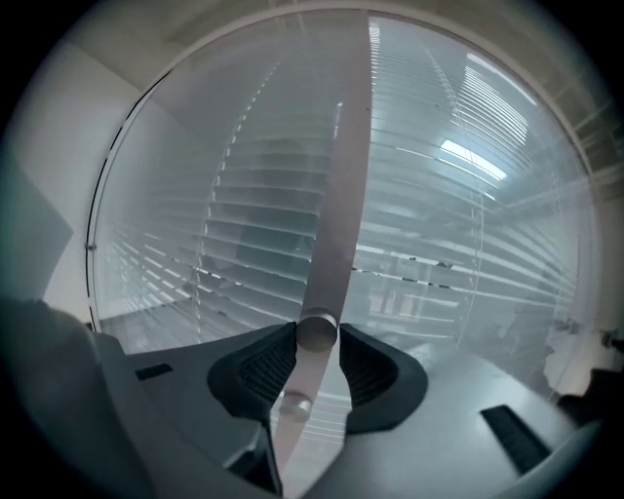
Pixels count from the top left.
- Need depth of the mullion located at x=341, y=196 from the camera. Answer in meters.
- about 0.105 m
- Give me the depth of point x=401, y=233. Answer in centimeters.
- about 13.2 cm
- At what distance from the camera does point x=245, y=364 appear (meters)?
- about 0.052 m
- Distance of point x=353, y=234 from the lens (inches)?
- about 4.1 in
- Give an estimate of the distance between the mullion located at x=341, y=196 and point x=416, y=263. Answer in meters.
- about 0.101 m
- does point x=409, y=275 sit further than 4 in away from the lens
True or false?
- true
